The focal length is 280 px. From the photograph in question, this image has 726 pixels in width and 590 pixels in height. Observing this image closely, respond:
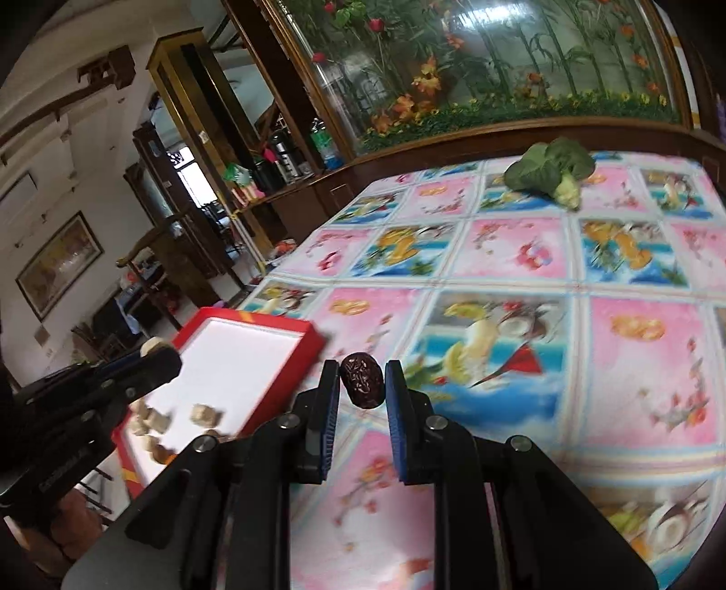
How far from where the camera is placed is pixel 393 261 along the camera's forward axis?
1.153ft

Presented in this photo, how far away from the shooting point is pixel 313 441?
0.072 metres

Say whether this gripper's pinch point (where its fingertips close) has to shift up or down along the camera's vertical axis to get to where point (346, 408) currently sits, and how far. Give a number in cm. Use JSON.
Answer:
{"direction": "down", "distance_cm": 5.0}

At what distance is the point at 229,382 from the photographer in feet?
0.921

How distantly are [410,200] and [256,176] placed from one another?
56.54 inches

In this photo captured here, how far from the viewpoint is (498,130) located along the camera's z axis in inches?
34.56

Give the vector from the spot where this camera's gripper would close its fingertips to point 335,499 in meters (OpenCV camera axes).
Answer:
(-0.017, 0.095, 0.020)

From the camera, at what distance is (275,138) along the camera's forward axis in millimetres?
1600

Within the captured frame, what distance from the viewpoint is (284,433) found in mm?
72

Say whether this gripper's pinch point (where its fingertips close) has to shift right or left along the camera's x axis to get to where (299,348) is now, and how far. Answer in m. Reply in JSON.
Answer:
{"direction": "left", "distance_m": 0.056}

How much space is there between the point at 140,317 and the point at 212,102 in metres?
2.942

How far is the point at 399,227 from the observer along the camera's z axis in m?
0.426

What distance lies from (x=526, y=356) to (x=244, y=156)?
232.2cm

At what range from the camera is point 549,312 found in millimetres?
189

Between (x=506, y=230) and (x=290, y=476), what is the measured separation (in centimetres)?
33.3

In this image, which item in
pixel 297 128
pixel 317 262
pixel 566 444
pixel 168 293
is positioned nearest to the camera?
pixel 566 444

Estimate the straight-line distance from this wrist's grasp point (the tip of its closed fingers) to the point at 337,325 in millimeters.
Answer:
170

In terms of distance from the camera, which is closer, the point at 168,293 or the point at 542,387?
the point at 542,387

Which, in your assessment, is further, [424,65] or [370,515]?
[424,65]

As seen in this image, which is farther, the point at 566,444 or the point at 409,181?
the point at 409,181

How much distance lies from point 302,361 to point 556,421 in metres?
0.215

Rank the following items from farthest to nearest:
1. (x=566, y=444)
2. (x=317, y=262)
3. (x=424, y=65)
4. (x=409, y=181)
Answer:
(x=424, y=65)
(x=409, y=181)
(x=317, y=262)
(x=566, y=444)

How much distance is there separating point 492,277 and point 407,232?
0.588 ft

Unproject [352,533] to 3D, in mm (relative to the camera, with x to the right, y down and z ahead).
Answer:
(-5, 143, 126)

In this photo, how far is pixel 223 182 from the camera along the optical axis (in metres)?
1.921

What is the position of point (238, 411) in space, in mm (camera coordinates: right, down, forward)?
(-120, 111, 242)

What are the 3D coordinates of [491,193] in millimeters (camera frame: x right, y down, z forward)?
(211, -170, 389)
